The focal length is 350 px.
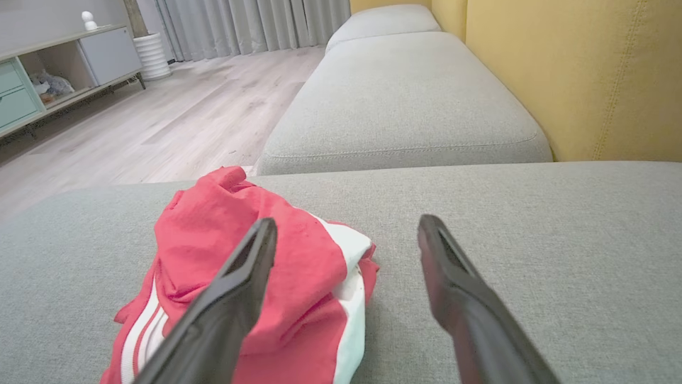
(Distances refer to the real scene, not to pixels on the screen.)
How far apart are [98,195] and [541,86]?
837 millimetres

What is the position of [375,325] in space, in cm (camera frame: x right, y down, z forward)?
(2.7, 10.3, 26.7)

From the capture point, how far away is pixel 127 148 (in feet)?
5.860

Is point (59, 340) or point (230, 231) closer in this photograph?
point (230, 231)

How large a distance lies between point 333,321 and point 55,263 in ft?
1.261

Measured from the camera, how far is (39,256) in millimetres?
415

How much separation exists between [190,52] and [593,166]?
4.206m

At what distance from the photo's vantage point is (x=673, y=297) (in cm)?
25.6

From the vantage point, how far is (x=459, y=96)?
2.415 feet

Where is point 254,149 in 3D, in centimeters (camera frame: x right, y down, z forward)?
(-38.6, -18.8, 156.2)

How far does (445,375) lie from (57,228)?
0.525 m

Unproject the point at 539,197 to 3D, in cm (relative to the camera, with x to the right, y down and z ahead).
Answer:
(22.1, 0.6, 38.5)

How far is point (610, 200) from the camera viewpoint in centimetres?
36.8

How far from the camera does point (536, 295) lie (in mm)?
273

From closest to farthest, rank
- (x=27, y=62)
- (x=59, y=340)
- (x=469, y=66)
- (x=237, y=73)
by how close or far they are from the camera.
(x=59, y=340) < (x=469, y=66) < (x=27, y=62) < (x=237, y=73)

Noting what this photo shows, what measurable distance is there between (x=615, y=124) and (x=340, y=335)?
0.571 metres

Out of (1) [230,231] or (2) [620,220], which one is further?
(2) [620,220]

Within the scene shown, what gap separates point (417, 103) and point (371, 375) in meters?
0.589

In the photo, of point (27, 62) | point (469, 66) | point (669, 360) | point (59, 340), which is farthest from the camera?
point (27, 62)

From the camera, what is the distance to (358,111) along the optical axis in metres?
0.734

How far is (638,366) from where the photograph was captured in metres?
0.219

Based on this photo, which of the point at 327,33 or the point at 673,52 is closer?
the point at 673,52

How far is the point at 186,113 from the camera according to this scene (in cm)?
218.3
